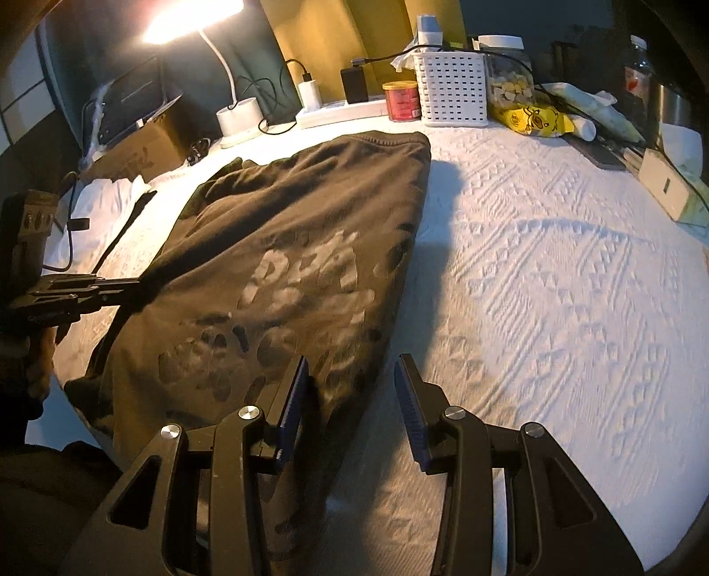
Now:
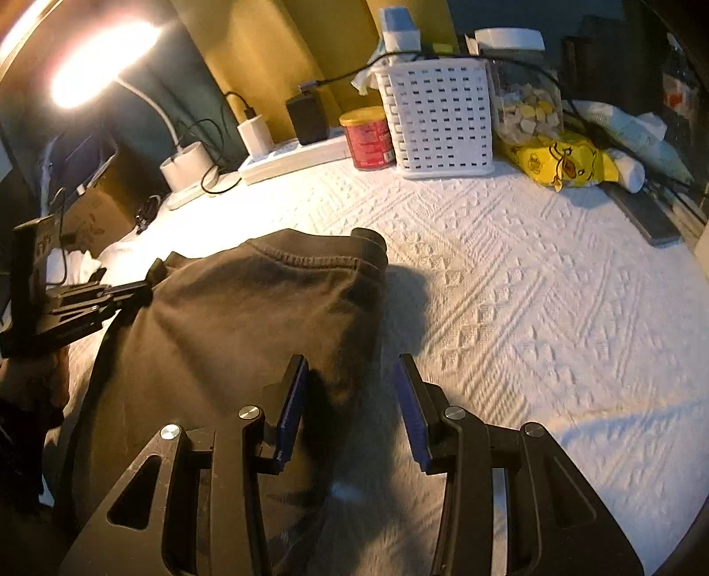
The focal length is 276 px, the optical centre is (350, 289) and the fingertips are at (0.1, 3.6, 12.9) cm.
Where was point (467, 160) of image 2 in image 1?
[470, 116]
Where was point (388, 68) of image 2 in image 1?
[422, 54]
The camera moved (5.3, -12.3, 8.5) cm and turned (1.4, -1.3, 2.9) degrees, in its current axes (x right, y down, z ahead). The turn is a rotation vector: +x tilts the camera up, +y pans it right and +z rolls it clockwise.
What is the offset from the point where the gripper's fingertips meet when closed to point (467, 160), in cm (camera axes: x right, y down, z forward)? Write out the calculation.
Match in image 1: (470, 116)
Lens distortion: too large to triangulate
Estimated depth ~ 21.5 cm
Right of the camera ~ 10.7 cm
Down from the camera ~ -11.8 cm
Offset = (right, down, depth) - fingertips = (10.7, -11.8, 21.5) - (0.1, 3.6, 12.9) = (10.6, -15.4, 8.6) cm
Between the fingers? no
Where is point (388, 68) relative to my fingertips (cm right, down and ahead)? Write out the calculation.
Match in image 1: (422, 54)
Lens distortion: too large to triangulate
Estimated depth ~ 16.5 cm
Right of the camera ~ 3.0 cm
Down from the camera ~ -17.6 cm
Offset = (right, down, depth) - fingertips = (3.0, -17.6, 16.5) - (0.1, 3.6, 12.9) = (2.9, -21.2, 3.6) cm
Between the fingers? no
